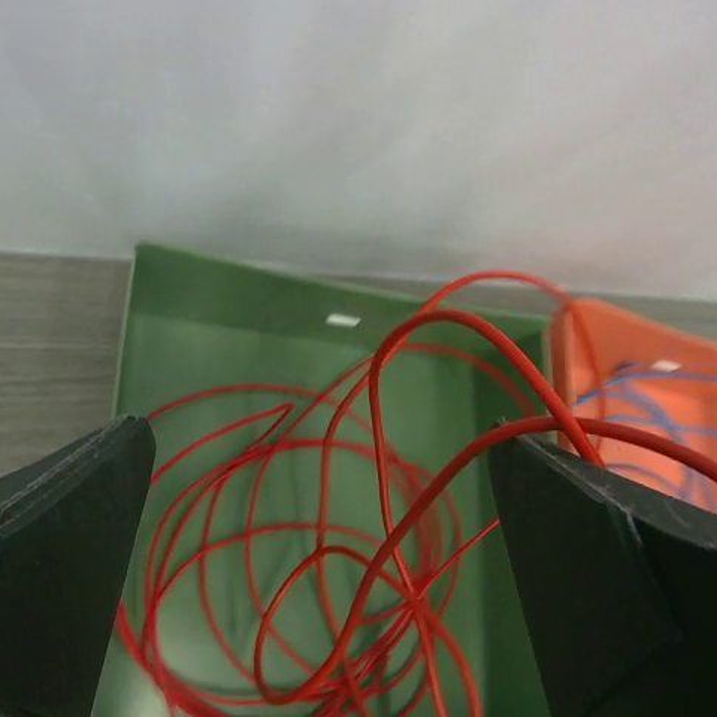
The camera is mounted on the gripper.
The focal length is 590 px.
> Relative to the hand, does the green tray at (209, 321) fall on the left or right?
left
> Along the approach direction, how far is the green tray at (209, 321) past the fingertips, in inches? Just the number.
4.2
